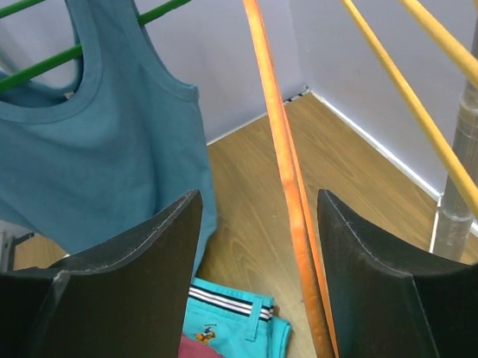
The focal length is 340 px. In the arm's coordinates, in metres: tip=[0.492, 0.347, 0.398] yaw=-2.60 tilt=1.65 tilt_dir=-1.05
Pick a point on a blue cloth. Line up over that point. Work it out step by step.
Blue cloth: at (233, 321)
Where the gripper would land: below the picture
Error right in the picture ≈ -0.111 m
Error up in the picture ≈ 0.066 m
Picture right, in the arm's axes = (cos(yaw), sin(yaw)) = (cos(-2.60), sin(-2.60)) = (-0.857, -0.516)
Picture up, in the arm's axes = (-sin(yaw), cos(yaw)) = (0.516, -0.857)
Move = error right × picture right + error up × picture up = -0.111 × (-0.857, -0.516) + 0.066 × (0.516, -0.857) = (0.129, 0.001) m
Goal = tip + move = (0.492, 0.347) + (0.129, 0.001) = (0.621, 0.348) m
Length of the move = √(0.129² + 0.001²) = 0.129 m
Lined up to begin with (within 0.02 m)? 0.129 ≥ 0.02, so no
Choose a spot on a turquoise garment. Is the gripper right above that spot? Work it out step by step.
Turquoise garment: at (90, 163)
Where the gripper would land: below the picture
Error right in the picture ≈ -0.273 m
Error up in the picture ≈ 0.223 m
Picture right, in the arm's axes = (cos(yaw), sin(yaw)) = (cos(-2.60), sin(-2.60)) = (-0.857, -0.516)
Picture up, in the arm's axes = (-sin(yaw), cos(yaw)) = (0.516, -0.857)
Move = error right × picture right + error up × picture up = -0.273 × (-0.857, -0.516) + 0.223 × (0.516, -0.857) = (0.349, -0.050) m
Goal = tip + move = (0.492, 0.347) + (0.349, -0.050) = (0.841, 0.297) m
Length of the move = √(0.349² + (-0.050)²) = 0.353 m
Lined up (within 0.02 m)? 0.353 ≥ 0.02, so no
